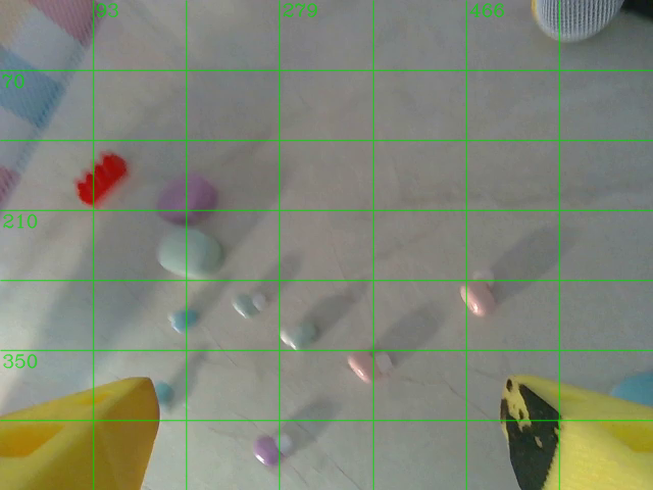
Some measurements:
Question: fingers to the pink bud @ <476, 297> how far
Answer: About 0.163 metres.

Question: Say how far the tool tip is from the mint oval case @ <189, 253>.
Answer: About 0.276 metres.

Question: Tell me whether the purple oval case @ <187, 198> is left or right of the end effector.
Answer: Left.

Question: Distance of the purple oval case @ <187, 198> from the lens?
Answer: About 0.368 metres.

